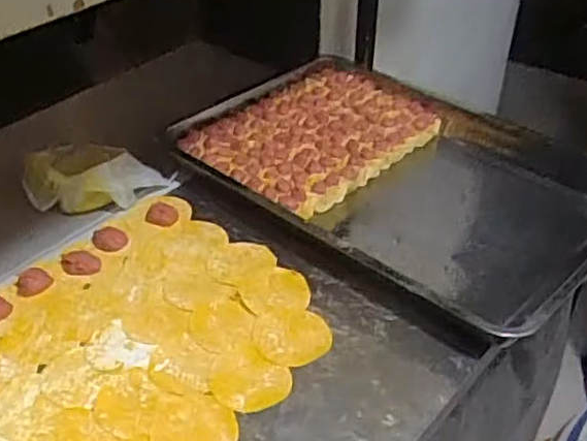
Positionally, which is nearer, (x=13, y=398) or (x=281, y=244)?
(x=13, y=398)

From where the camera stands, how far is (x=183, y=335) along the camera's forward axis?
2.498ft

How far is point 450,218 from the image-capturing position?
36.66 inches

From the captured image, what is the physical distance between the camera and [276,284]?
2.715 feet

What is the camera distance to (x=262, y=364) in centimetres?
72.7

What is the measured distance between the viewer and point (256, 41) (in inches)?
48.88

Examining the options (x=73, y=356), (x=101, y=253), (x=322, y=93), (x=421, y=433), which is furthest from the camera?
(x=322, y=93)

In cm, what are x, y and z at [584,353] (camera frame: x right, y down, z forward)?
(63.9, 29.2, 153.8)

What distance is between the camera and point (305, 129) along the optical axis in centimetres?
104.2

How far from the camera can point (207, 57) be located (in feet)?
4.018

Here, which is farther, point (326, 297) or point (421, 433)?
point (326, 297)

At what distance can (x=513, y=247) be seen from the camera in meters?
0.890

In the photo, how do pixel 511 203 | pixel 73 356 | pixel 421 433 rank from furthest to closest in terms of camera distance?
1. pixel 511 203
2. pixel 73 356
3. pixel 421 433

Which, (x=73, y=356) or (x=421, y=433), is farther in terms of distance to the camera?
(x=73, y=356)

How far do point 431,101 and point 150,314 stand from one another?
1.735 feet

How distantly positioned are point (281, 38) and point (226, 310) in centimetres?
65.4

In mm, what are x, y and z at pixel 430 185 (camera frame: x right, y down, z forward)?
(189, -48, 975)

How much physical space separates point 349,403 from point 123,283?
0.312 meters

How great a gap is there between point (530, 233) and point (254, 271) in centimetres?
36.2

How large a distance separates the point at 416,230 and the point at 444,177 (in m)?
0.120

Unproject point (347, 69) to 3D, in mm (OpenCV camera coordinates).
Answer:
(88, -246, 1172)

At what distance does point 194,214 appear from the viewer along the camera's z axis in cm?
93.9

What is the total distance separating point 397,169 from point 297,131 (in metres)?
0.158
